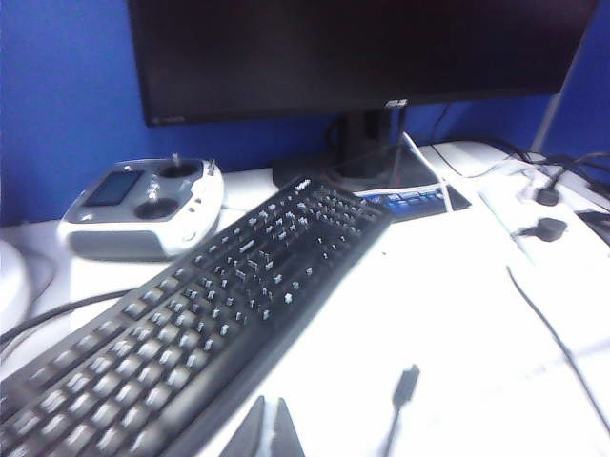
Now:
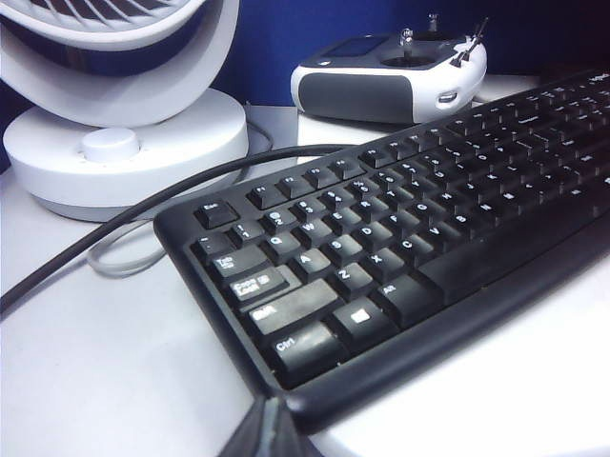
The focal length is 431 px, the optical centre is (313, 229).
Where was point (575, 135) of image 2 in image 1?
[275, 255]
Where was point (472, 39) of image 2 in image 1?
[210, 167]
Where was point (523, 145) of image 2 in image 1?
[240, 273]
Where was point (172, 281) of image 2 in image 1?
out of view
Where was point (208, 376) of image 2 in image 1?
out of view
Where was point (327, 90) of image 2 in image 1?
[91, 242]
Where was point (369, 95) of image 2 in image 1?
[127, 243]
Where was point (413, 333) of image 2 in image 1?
out of view
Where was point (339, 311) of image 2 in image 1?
out of view
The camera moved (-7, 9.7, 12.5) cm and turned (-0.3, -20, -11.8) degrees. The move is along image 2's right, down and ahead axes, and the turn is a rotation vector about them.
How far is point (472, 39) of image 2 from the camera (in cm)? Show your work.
Same point in image 1: (210, 167)
Lens distortion: small
Corrected for the turn = (210, 167) rotated by (0.3, 20, 11.8) degrees = (376, 162)
Shift in y = 162 - 39 = 123 px
Pixels from centre = 162 - 229 = -67 px
Depth = (focal length * move down - pixels from centre * move ahead) / shift = (431 * 9.7 - (-67) * 12.5) / 123 = (4180.7 - (-837.5)) / 123 = 5018.2 / 123 = 40.8 cm
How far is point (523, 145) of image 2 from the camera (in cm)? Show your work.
Same point in image 1: (240, 273)
Lens distortion: small
Corrected for the turn = (240, 273) rotated by (0.3, 20, 11.8) degrees = (384, 270)
Shift in x = 384 - 523 = -139 px
Pixels from centre = 384 - 313 = 71 px
Depth = (focal length * move right - pixels from centre * move ahead) / shift = (431 * (-7) - 71 * 12.5) / (-139) = (-3017 - 887.5) / (-139) = -3904.5 / (-139) = 28.1 cm
